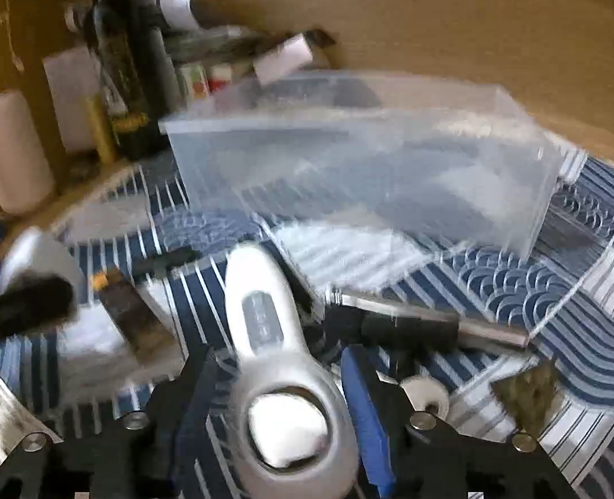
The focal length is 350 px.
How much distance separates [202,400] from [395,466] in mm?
55

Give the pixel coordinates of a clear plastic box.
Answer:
[365,160]

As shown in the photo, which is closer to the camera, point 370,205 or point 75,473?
point 75,473

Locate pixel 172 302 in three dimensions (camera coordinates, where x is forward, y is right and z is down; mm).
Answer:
(189, -77, 30)

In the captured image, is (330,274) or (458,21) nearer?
(330,274)

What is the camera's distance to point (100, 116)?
0.370 m

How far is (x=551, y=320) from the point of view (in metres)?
0.157

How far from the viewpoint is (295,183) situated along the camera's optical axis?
8.66 inches

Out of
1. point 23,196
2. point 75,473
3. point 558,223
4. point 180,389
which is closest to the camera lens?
point 75,473

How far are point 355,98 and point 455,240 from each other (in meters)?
0.191

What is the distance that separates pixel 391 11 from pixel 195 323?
39.8 cm

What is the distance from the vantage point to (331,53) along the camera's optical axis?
401mm

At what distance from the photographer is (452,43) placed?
1.109 ft

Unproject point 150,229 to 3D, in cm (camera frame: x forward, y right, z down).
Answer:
(25.0, -12.0, -1.7)

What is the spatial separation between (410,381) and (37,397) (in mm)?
184

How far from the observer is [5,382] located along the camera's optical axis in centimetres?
13.3

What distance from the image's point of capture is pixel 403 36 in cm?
35.6

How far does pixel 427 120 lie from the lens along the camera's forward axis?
1.084ft
